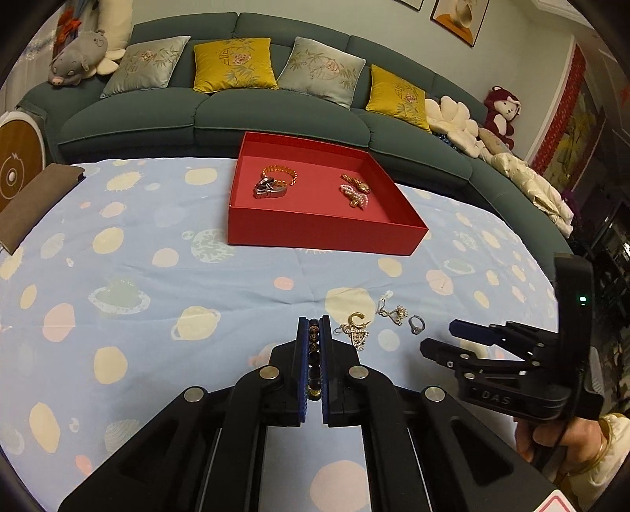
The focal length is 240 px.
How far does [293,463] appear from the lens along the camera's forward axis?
12.8cm

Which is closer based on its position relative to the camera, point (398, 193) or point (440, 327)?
point (440, 327)

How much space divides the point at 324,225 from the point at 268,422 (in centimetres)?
20.8

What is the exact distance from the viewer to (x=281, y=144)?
0.396m

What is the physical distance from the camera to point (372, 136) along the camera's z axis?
909mm

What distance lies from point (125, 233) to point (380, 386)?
29.4 centimetres

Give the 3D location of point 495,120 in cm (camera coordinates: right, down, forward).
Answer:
(158.5, -127.7, 143.9)

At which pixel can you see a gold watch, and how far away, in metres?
(356,183), 0.412 metres

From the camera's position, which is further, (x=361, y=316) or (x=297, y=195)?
(x=297, y=195)

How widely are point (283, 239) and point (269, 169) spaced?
7.14 inches

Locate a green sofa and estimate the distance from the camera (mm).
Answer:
(221, 114), 708 mm

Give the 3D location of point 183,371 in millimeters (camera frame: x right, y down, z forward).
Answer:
(-100, 80, 151)

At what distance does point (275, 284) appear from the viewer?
0.231 m

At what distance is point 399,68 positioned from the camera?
3.829 ft

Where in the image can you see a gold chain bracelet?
(280, 175)

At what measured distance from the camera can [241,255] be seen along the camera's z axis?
0.801 ft

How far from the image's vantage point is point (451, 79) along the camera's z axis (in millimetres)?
1323

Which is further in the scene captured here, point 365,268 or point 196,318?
point 365,268

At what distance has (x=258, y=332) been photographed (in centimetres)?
19.3

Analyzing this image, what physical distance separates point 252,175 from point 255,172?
0.014 m
